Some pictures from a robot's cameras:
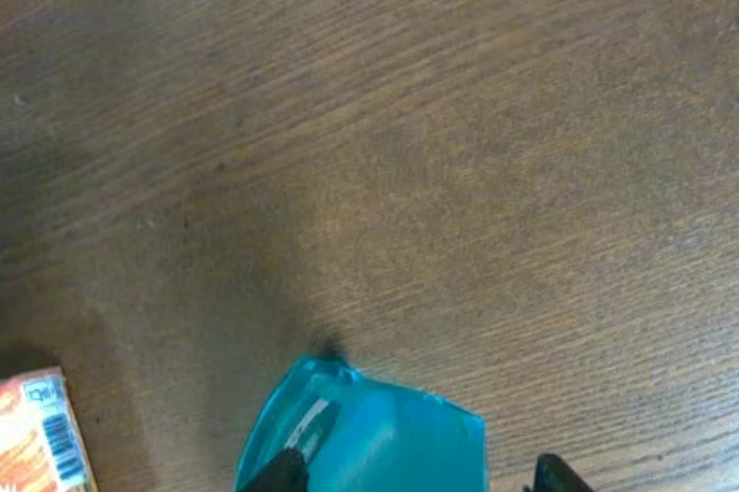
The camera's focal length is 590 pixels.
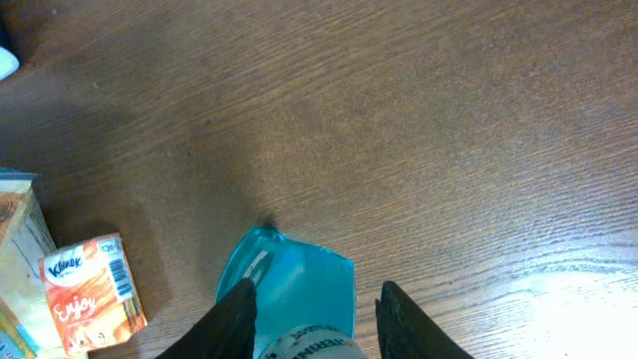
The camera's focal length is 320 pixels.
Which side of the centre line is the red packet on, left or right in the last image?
Left.
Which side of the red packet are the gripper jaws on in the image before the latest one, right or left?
Right.
